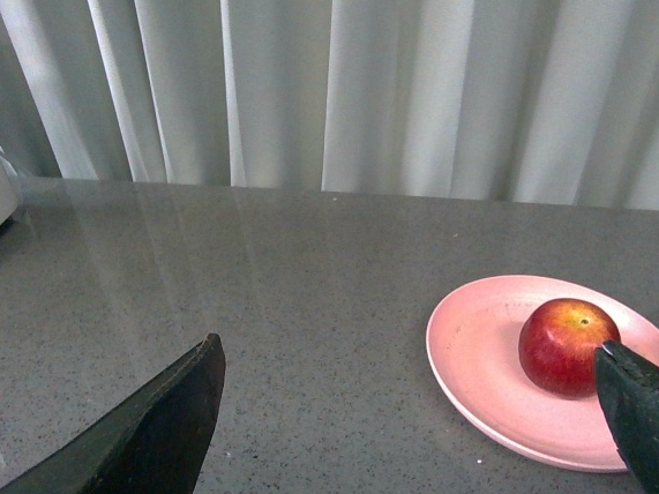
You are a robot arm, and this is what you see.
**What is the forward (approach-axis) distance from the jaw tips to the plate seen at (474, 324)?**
around 11.3 inches

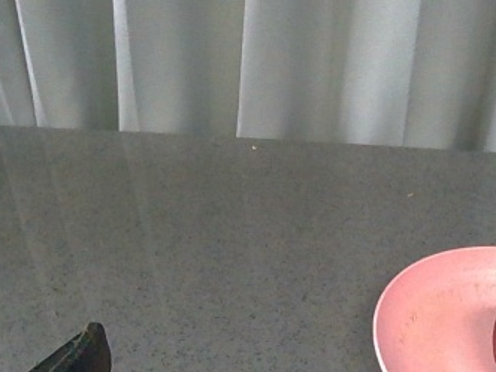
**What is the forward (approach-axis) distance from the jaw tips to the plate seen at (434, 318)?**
around 11.0 inches

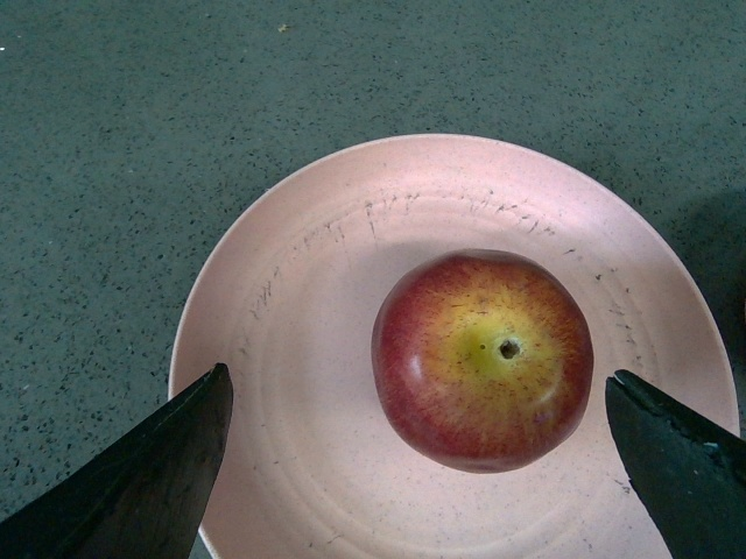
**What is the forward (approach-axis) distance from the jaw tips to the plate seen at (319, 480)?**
around 1.8 inches

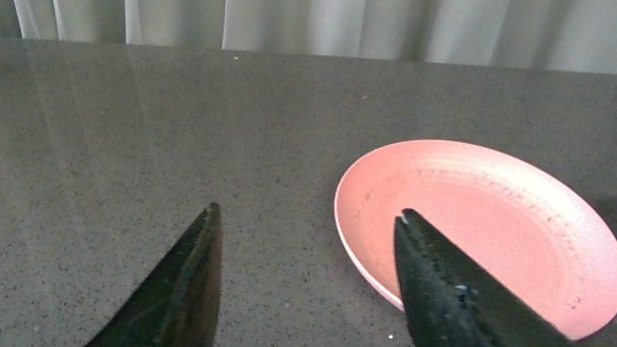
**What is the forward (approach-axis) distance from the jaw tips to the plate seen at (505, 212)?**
around 10.4 inches

